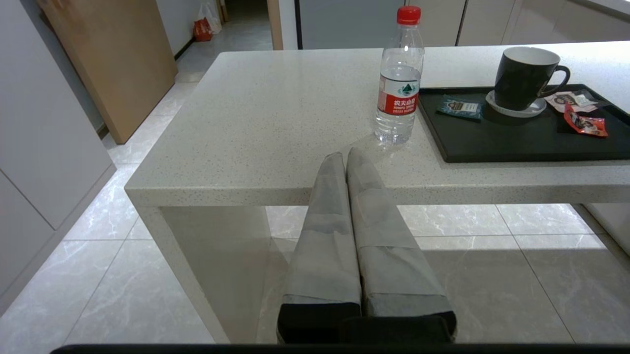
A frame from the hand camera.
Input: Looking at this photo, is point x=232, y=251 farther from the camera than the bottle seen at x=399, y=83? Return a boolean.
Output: True
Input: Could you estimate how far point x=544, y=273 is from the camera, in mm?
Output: 1323 millimetres
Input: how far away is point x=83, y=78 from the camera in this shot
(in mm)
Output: 1841 millimetres
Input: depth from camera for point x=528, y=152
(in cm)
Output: 50.2 centimetres
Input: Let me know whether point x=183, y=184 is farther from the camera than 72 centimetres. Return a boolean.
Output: False
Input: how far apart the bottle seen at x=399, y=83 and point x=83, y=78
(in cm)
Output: 205.8 centimetres
